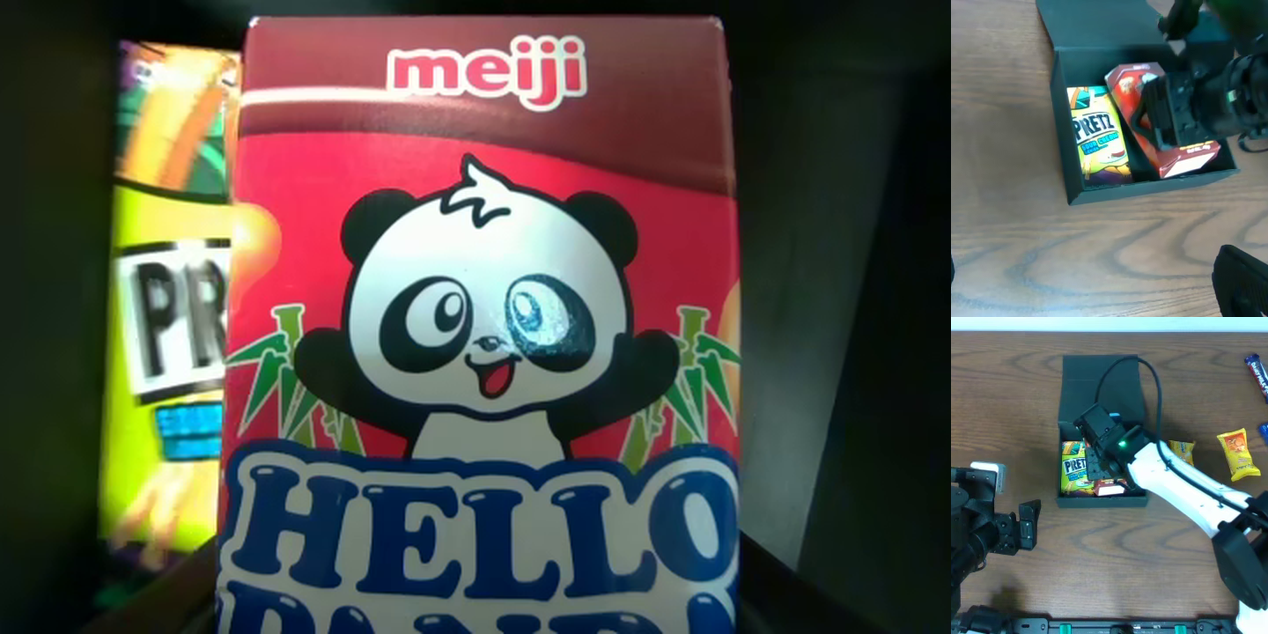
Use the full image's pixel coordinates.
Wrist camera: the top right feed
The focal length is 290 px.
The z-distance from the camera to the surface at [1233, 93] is 218 mm.
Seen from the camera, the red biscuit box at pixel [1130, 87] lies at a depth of 353 mm.
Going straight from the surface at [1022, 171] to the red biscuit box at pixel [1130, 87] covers 173 mm.
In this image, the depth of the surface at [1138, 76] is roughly 358 mm.
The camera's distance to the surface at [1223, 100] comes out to 225 mm.
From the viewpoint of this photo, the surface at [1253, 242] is 424 mm away.
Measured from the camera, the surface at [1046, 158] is 379 mm away.
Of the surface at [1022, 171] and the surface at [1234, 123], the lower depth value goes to the surface at [1234, 123].
